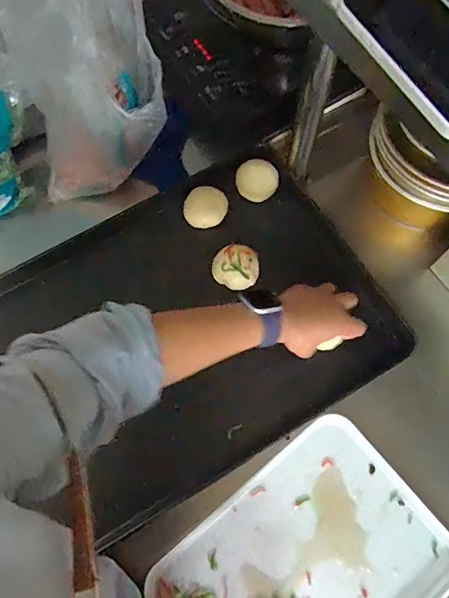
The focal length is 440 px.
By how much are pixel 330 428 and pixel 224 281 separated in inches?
9.58

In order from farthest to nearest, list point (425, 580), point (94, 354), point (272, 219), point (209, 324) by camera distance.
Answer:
point (272, 219) → point (425, 580) → point (209, 324) → point (94, 354)

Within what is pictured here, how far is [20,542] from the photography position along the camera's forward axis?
210mm

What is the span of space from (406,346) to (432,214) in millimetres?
219

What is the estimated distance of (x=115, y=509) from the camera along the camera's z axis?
0.539 meters

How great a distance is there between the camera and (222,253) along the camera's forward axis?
633mm

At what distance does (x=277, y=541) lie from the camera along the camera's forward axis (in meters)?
0.542

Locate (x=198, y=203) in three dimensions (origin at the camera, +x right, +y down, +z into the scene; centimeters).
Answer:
(-3.9, -14.4, 66.6)

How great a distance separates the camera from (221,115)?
68.7 cm

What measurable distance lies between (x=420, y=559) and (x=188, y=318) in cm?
41.0

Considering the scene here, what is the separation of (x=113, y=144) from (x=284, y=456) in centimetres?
45.7

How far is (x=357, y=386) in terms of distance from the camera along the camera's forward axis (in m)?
0.572

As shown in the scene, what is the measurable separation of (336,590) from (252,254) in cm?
42.8

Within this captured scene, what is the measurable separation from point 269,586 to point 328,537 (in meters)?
0.090

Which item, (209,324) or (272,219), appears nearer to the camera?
(209,324)

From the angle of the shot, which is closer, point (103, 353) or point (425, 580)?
point (103, 353)

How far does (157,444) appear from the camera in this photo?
1.913ft

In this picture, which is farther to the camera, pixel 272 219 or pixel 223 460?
pixel 272 219

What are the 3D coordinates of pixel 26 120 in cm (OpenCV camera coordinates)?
(-28.4, -25.5, 63.3)

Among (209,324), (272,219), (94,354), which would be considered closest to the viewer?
(94,354)

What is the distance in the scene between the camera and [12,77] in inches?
23.15

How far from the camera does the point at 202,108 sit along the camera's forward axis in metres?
0.684

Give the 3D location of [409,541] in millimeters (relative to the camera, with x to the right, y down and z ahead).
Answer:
(226, 297, 541)
